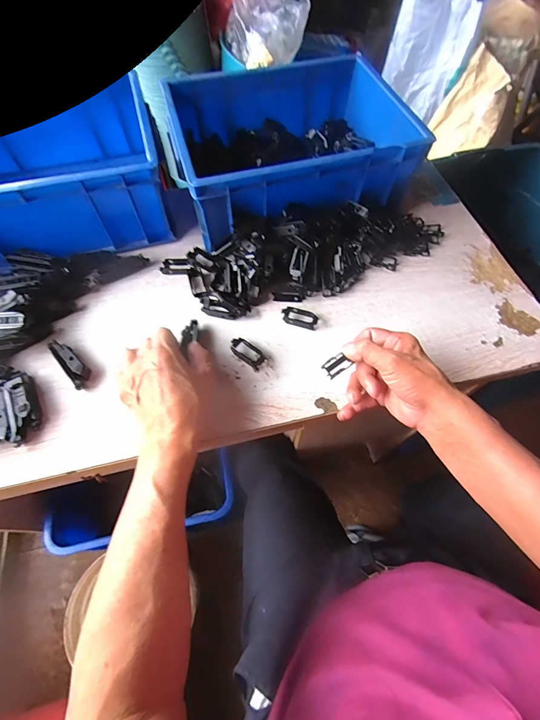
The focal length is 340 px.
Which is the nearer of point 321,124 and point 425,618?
point 425,618

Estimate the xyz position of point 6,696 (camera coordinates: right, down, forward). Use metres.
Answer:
(-0.768, 0.982, 0.985)

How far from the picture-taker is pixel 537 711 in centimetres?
19.0

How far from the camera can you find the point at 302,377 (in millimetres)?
433

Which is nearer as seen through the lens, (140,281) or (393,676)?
(393,676)

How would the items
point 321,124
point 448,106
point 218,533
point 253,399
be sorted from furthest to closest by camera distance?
point 448,106, point 218,533, point 321,124, point 253,399

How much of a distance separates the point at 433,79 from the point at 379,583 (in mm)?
2116

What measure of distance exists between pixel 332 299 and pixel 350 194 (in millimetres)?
158

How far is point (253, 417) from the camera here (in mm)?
399

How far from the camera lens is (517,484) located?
0.300 metres

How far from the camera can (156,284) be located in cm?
49.6

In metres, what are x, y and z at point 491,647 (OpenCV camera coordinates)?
(0.162, 0.211, 0.247)

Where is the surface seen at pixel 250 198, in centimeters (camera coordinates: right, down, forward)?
(-2.7, -21.8, 45.5)

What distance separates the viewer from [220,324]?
18.18 inches

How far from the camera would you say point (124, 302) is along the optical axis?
1.586 ft

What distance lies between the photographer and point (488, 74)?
3.822ft

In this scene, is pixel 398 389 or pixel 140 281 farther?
pixel 140 281

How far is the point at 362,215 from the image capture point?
493mm

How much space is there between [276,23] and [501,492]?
1.680 m

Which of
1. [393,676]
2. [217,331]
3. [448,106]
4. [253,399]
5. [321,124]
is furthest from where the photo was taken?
[448,106]

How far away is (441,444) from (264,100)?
617 millimetres

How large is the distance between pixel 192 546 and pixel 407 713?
836 mm

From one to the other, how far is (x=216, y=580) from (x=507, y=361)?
88.2 cm
